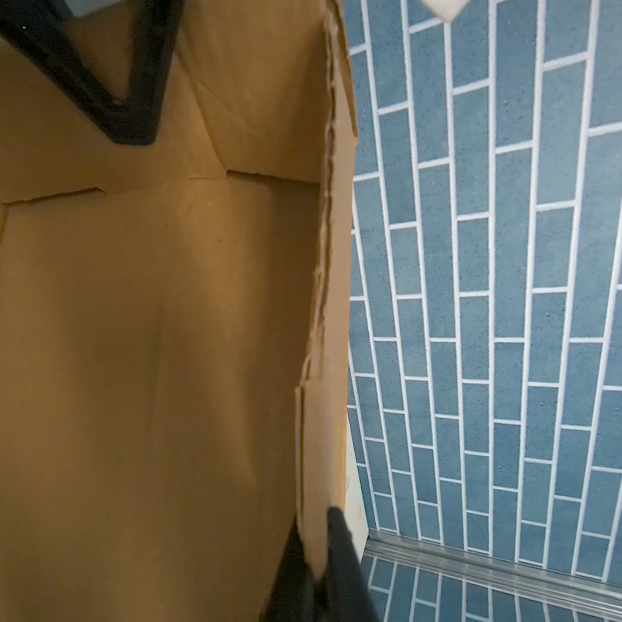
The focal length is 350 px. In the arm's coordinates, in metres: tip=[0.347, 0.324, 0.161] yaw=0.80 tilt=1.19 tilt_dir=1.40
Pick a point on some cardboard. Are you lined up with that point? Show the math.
Cardboard: at (79, 303)
Going straight down, the gripper lands at: (25, 463)
Offset right in the picture ≈ 0.008 m
Offset up in the picture ≈ 0.065 m
Picture right, in the arm's axes = (cos(yaw), sin(yaw)) = (cos(0.80), sin(0.80)) = (0.697, 0.717)
Picture up, in the arm's axes = (-sin(yaw), cos(yaw)) = (-0.717, 0.697)
Move = offset right * picture right + offset up * picture up = 0.008 * (0.697, 0.717) + 0.065 * (-0.717, 0.697) = (-0.041, 0.051) m
New position = tip + move = (0.347, 0.324) + (-0.041, 0.051) = (0.306, 0.375) m
Distance to move = sqrt((-0.041)^2 + 0.051^2) = 0.065 m
Lined up (within 0.02 m)? 0.065 >= 0.02, so no
